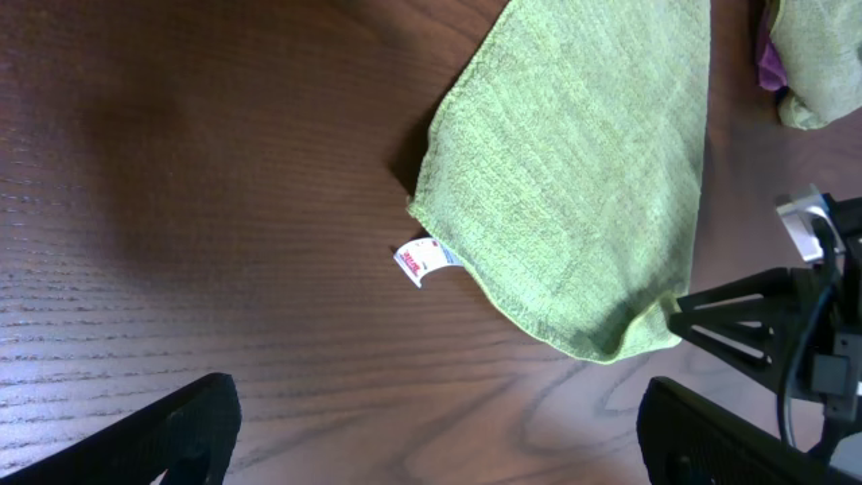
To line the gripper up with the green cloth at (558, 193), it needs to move 3 inches right.
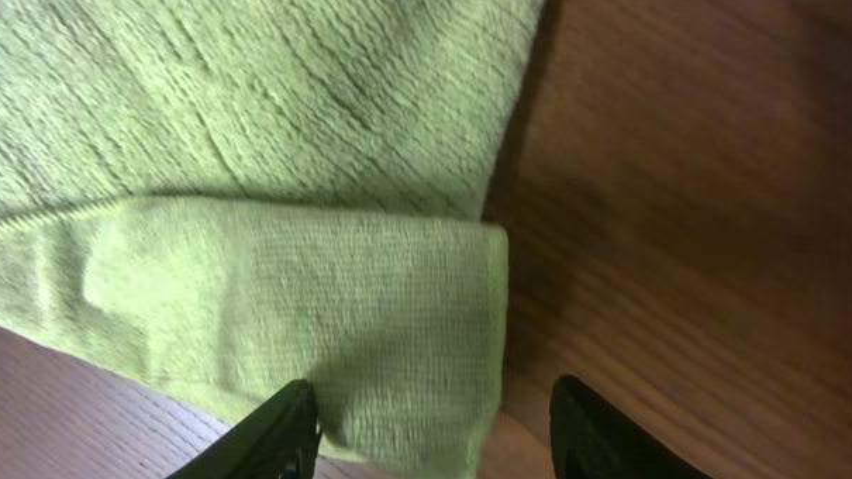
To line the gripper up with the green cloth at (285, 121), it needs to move 2 inches left.
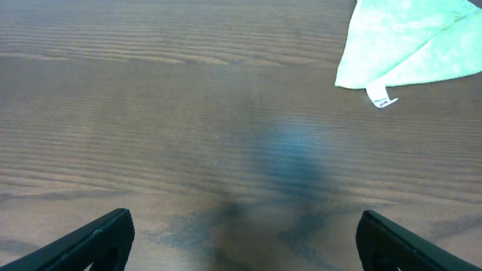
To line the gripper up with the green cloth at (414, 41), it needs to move 10 inches right.
